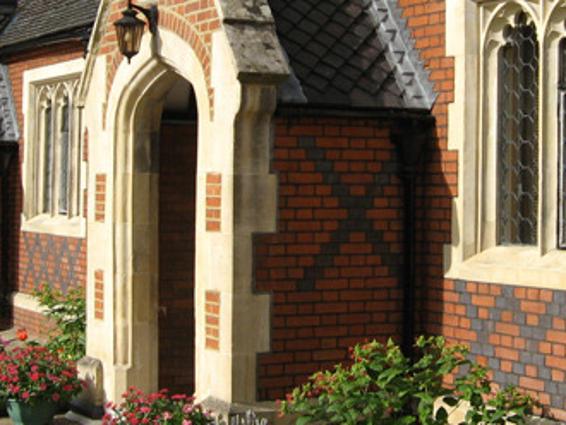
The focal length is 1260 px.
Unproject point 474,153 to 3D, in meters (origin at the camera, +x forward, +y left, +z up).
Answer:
(8.40, -1.28, 0.40)

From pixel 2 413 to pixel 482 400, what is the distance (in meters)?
5.68

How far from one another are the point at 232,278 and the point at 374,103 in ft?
5.09

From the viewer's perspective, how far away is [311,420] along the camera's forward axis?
26.0ft

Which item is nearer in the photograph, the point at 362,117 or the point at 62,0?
the point at 362,117

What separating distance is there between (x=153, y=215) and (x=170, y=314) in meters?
1.00

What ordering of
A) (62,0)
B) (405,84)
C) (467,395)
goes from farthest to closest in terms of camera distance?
(62,0) > (405,84) > (467,395)

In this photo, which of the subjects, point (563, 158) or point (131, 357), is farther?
point (131, 357)

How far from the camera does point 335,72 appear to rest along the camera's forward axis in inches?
343

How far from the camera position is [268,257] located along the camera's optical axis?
8342mm

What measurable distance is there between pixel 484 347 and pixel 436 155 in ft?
4.58

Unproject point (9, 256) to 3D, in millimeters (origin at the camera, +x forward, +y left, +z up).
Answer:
(17373, 3703, -586)

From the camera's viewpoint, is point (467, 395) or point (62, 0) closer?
point (467, 395)

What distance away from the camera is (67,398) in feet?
36.7

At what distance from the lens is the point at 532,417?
7.72m

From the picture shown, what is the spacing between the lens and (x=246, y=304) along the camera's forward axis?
824 centimetres

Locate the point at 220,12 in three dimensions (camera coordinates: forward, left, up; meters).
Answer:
(8.34, 0.41, 1.33)

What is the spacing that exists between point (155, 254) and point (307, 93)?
244 centimetres

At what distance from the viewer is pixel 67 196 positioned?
15.9 m

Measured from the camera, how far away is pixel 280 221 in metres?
8.40

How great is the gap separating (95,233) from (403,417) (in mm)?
3730

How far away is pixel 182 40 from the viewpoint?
9.00 m

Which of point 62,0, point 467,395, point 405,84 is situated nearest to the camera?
point 467,395
